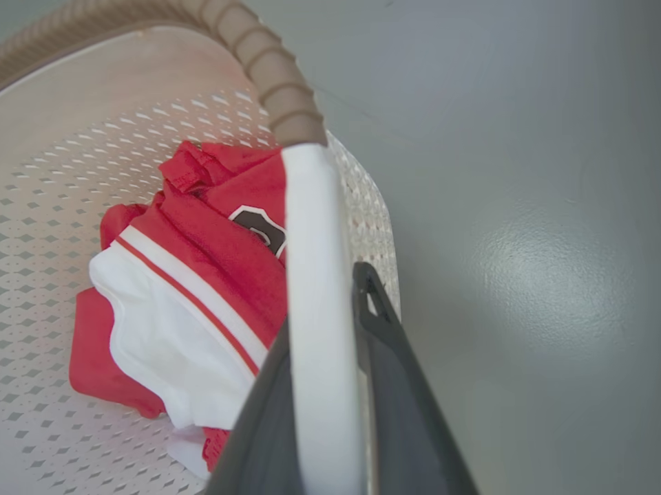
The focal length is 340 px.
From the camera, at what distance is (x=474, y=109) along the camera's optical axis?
20.0 cm

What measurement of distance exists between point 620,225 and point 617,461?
122 mm

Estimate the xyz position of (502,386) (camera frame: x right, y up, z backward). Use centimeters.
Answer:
(9.8, -7.9, -19.0)

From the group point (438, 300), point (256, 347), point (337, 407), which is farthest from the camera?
point (438, 300)

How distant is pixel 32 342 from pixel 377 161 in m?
0.27

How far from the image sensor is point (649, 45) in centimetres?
16.5

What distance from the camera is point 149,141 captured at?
0.19m

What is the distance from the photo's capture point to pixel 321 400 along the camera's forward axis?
62 millimetres

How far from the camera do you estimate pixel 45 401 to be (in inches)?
8.61

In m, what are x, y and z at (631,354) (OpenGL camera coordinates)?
(0.152, -0.054, -0.167)

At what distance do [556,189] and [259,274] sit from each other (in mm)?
166

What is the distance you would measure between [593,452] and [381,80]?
0.816 feet

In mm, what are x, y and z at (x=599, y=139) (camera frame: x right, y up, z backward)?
(142, 57, -174)

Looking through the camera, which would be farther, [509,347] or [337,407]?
[509,347]

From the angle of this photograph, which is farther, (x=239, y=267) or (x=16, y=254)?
(x=16, y=254)

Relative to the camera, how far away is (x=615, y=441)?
168mm

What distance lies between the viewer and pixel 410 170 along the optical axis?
213mm

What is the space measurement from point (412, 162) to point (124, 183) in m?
0.19

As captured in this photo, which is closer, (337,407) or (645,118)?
(337,407)

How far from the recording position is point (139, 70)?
0.430 ft

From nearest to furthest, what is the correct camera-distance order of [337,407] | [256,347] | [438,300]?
[337,407] → [256,347] → [438,300]

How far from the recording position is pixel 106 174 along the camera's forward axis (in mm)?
215

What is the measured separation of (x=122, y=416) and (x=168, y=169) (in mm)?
178
